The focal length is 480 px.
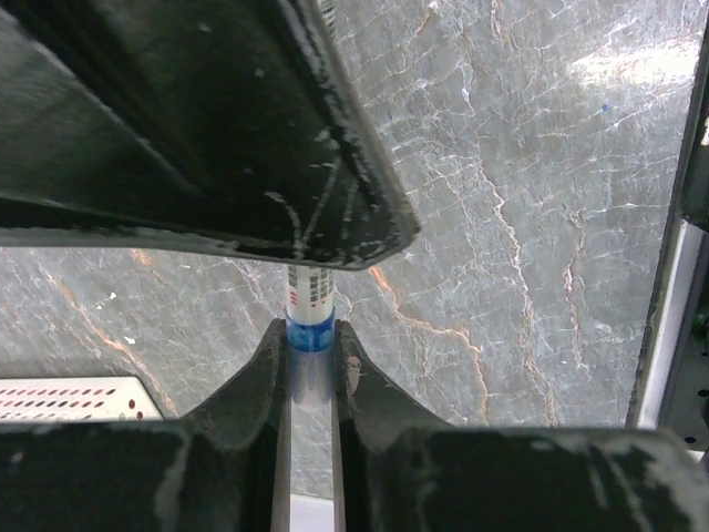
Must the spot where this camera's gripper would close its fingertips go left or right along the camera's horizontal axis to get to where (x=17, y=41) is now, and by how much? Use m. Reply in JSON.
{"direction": "left", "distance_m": 0.020}

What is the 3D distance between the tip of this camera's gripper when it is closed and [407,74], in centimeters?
15.4

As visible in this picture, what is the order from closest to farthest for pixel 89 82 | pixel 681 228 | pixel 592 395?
pixel 89 82 < pixel 681 228 < pixel 592 395

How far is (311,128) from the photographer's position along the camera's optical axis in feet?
0.207

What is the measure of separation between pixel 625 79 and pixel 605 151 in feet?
0.110

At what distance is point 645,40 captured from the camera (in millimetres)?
215

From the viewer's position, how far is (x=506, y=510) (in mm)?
31

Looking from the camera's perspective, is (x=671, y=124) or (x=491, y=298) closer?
(x=671, y=124)

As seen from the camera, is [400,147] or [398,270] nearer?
[400,147]

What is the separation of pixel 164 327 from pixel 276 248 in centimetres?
34.4

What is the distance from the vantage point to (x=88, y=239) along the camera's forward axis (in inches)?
2.41

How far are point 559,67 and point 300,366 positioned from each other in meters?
0.200

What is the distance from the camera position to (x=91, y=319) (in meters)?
0.400

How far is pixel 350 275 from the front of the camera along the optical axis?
315 millimetres

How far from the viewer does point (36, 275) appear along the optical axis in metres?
0.387

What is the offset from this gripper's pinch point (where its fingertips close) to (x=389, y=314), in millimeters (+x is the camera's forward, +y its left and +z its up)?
(175, -36, -13)

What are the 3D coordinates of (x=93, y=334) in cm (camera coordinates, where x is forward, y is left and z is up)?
(41.0, 23.3, -6.1)

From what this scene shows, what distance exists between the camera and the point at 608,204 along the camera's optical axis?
0.838ft

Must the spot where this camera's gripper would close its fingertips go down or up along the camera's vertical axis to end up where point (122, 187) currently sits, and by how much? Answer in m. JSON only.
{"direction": "up", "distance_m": 0.029}

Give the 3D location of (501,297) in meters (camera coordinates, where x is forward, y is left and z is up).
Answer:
(0.298, -0.089, -0.019)

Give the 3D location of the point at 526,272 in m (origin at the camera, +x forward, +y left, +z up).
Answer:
(0.285, -0.099, -0.004)

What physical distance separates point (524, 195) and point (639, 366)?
13.5cm

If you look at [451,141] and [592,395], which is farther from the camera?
[592,395]

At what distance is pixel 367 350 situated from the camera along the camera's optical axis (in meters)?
0.344

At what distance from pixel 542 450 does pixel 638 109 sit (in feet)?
0.799

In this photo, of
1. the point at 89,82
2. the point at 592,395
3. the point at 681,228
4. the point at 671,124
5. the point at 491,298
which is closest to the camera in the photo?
the point at 89,82

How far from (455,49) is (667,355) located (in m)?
0.215
